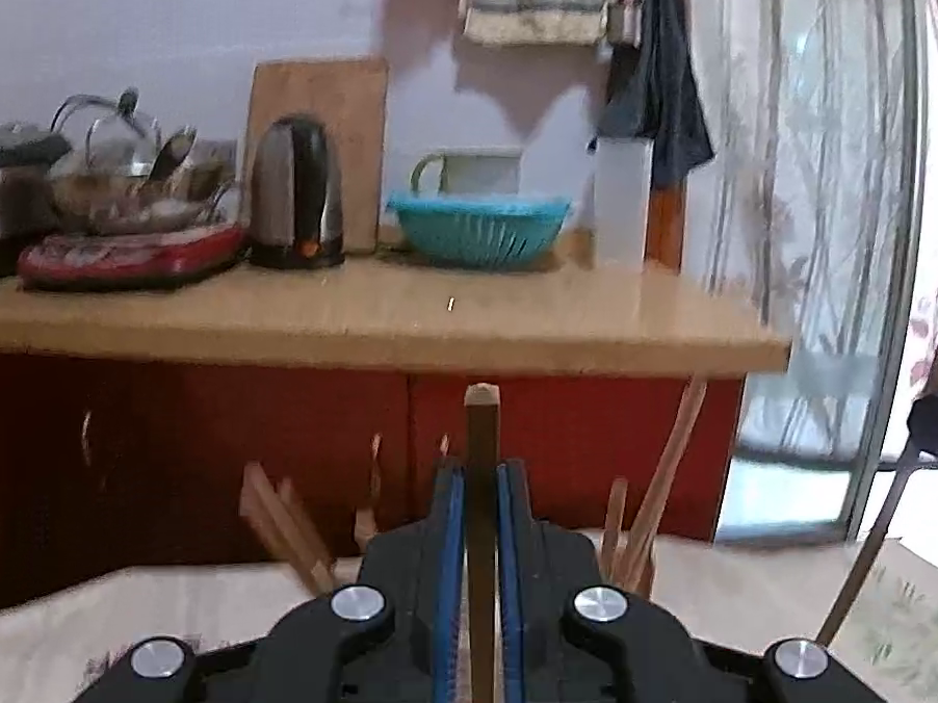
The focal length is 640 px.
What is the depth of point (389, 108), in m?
1.116
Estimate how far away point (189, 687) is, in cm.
6.3
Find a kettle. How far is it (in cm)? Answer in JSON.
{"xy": [294, 230], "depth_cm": 88.4}
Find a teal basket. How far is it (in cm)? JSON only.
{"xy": [457, 230], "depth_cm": 91.8}
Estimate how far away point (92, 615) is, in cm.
43.2
